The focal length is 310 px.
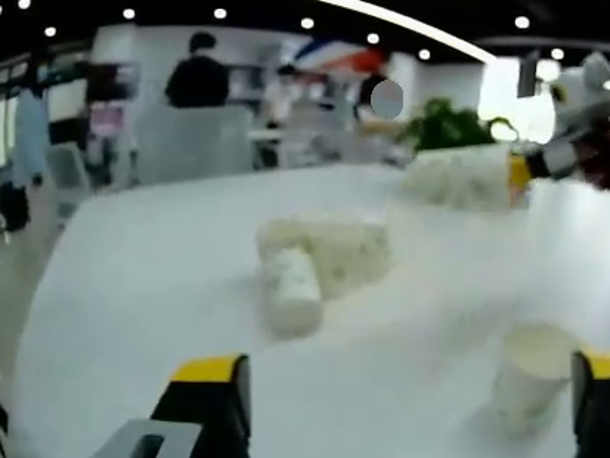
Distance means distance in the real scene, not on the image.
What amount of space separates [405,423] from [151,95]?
4.951 meters

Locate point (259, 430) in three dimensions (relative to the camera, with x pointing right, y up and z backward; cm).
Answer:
(-5.0, -16.0, -21.9)

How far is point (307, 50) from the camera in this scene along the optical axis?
15.838 feet

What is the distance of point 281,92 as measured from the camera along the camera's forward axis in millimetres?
4647

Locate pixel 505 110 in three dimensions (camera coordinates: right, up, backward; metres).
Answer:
(3.275, 2.076, -4.257)

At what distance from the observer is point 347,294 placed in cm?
40.8

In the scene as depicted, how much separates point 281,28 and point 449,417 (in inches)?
215.29

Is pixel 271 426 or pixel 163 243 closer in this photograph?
pixel 271 426

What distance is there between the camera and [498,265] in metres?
0.462

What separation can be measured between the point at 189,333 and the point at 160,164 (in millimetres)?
867

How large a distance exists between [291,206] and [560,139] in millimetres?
636

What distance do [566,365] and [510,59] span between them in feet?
19.114

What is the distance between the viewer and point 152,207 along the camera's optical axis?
79.1 centimetres

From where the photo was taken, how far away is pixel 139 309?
0.373 m

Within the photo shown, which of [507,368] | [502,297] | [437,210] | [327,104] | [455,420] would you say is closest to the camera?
[507,368]

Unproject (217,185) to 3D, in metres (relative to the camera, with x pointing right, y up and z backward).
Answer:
(-0.297, 0.139, -1.018)

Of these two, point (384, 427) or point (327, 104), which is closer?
point (384, 427)

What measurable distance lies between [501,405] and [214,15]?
5.393m

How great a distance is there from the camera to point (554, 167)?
0.742 ft

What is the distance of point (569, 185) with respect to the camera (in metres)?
1.274

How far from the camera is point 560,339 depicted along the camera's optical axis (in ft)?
0.543

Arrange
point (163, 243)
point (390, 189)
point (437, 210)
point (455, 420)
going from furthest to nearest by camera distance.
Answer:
point (390, 189)
point (437, 210)
point (163, 243)
point (455, 420)

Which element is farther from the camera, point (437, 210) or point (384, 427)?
point (437, 210)
